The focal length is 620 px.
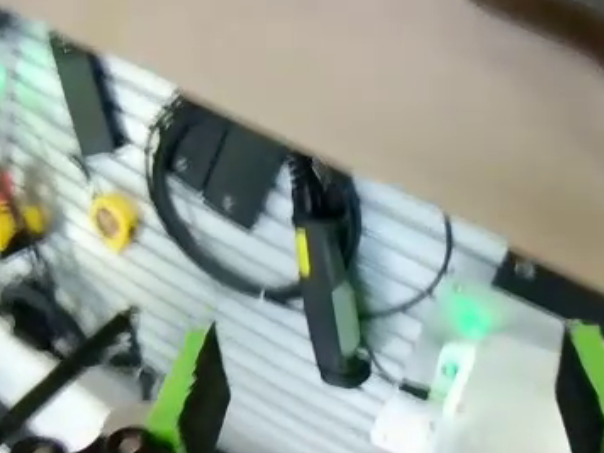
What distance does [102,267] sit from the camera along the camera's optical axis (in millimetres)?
762

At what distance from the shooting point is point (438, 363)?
1.801 ft

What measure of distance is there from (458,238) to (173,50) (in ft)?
0.939

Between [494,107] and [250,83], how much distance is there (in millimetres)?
155

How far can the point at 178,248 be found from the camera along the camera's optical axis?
683mm

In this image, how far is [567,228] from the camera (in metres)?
0.329

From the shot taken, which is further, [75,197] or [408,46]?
[75,197]

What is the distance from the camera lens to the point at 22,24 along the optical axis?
666 millimetres

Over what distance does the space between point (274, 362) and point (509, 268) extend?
0.304 meters

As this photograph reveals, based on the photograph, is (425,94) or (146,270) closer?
(425,94)

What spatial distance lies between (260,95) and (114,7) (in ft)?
0.444

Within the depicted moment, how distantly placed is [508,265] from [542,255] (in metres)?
0.164

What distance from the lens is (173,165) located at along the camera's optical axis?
0.618m

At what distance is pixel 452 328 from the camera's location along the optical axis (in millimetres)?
550

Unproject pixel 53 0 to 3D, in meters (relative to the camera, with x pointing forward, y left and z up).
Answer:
(0.439, 0.201, 0.172)

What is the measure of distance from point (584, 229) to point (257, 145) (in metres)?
0.317

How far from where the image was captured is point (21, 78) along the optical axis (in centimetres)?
70.2

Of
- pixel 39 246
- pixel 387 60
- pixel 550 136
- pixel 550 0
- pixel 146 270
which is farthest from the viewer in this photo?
pixel 39 246

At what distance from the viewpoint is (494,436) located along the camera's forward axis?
17.65 inches

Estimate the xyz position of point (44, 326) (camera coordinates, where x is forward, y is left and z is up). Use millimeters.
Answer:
(827, 369, -147)

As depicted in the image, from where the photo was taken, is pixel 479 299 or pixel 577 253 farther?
pixel 479 299

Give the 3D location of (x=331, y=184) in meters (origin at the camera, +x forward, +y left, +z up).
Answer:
(0.542, -0.026, 0.037)

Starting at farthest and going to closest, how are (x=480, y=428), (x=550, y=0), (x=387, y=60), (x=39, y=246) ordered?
(x=39, y=246) → (x=480, y=428) → (x=387, y=60) → (x=550, y=0)
